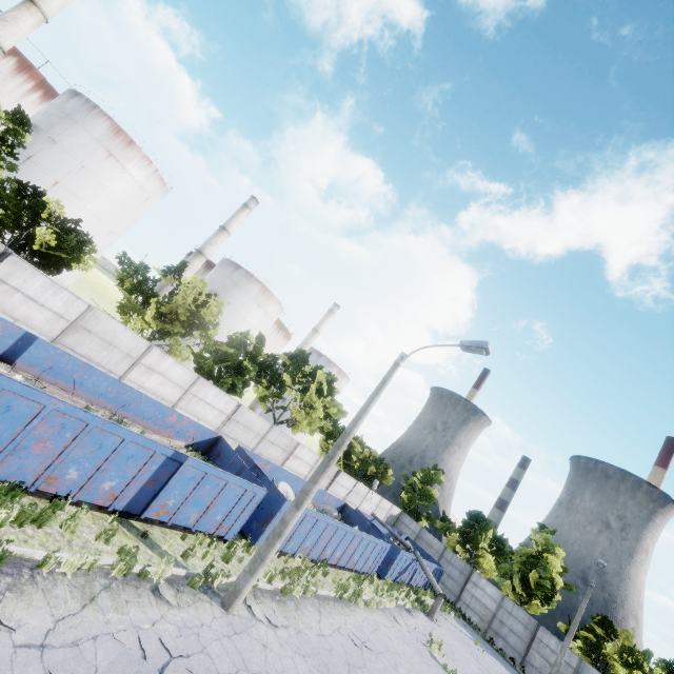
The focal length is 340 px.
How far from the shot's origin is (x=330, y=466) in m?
10.3

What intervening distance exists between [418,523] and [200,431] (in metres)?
30.2

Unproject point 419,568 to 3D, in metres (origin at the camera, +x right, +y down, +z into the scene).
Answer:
(6.39, 17.87, 26.05)

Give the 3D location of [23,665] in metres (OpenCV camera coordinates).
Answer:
(-4.68, 4.90, 5.03)

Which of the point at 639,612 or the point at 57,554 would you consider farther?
the point at 639,612

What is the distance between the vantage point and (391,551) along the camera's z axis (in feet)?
75.0

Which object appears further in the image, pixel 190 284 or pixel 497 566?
pixel 497 566

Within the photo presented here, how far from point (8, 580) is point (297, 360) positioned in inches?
867

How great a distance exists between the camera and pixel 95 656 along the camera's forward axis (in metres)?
5.83

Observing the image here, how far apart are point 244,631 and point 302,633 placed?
2.73m

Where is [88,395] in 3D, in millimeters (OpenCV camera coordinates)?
(-8739, 2060, 11875)

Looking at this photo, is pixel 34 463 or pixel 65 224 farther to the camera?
pixel 65 224

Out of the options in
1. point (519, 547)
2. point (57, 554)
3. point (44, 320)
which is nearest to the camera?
point (57, 554)

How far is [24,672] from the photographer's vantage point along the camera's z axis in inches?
195

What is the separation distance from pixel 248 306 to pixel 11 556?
46099mm

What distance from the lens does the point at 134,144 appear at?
36406mm

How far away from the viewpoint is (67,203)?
34.3 meters

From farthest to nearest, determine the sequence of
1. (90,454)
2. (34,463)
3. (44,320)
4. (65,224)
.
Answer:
(65,224) → (44,320) → (90,454) → (34,463)

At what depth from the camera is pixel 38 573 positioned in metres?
6.46

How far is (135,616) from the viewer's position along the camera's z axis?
7.08 metres

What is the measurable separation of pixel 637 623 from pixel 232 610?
369 feet

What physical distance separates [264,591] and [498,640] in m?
28.6

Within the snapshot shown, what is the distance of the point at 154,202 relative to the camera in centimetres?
4234
